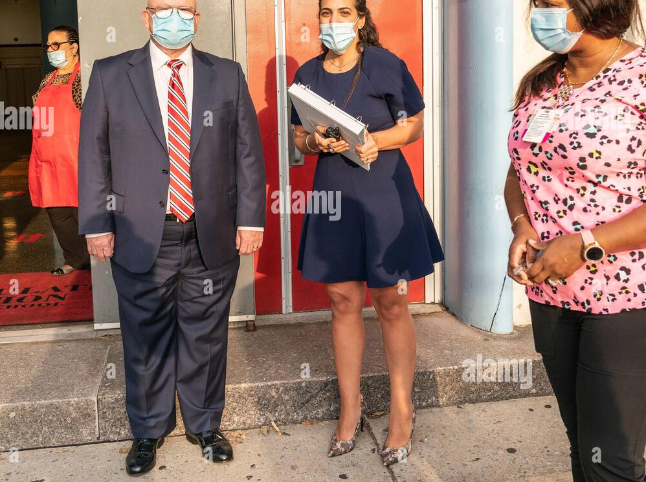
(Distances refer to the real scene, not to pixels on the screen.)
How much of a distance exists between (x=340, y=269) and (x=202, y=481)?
1.08 meters

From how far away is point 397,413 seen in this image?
336cm

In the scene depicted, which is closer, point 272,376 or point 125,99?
point 125,99

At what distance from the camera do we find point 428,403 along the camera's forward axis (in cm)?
392

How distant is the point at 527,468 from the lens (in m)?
3.33

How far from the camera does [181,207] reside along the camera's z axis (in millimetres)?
3131

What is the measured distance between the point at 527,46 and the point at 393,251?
1.90 metres

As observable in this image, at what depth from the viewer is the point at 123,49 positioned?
4.14 metres

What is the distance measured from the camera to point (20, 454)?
138 inches

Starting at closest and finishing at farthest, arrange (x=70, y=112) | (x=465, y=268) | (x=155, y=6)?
(x=155, y=6)
(x=465, y=268)
(x=70, y=112)

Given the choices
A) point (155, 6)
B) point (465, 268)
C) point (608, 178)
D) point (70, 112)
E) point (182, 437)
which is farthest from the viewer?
point (70, 112)

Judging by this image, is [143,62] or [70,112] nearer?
[143,62]

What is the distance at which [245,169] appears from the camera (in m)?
3.24

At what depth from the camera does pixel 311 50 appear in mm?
4442

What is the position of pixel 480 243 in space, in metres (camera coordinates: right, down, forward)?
(0.90, 0.01, 4.39)

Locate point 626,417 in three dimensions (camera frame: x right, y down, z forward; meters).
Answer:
(0.77, 0.45, 1.95)

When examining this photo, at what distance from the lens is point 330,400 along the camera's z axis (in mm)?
3818

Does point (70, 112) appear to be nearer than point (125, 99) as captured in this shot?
No

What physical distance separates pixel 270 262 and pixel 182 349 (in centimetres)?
138

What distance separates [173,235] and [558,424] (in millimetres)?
2069

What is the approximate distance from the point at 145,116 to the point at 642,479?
86.3 inches

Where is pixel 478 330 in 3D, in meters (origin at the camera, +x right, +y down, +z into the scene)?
(0.90, 0.52, 4.44)

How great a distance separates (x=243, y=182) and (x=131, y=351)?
0.87m
